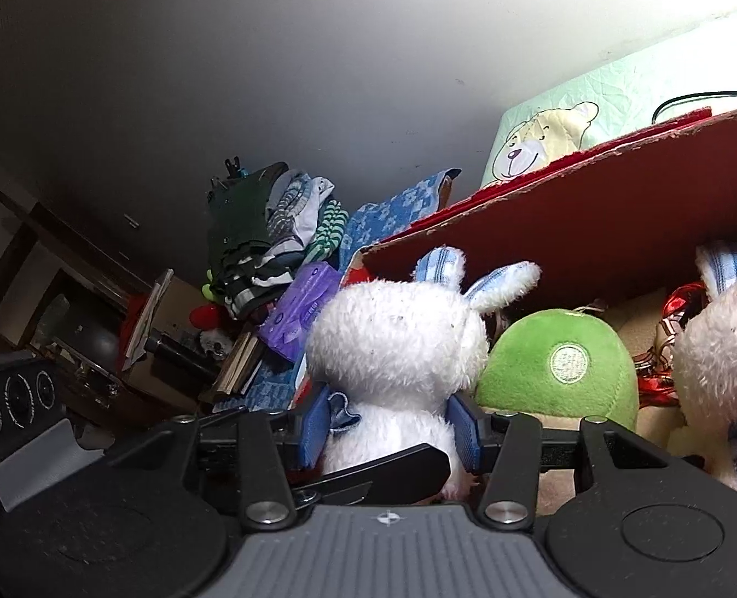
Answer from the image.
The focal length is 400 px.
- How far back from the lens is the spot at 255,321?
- 75.4 cm
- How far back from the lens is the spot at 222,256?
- 70.7 cm
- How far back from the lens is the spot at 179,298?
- 113.4 cm
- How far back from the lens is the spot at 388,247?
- 26.4 cm
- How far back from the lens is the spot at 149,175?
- 112.4 cm
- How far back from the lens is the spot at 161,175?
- 109.5 cm
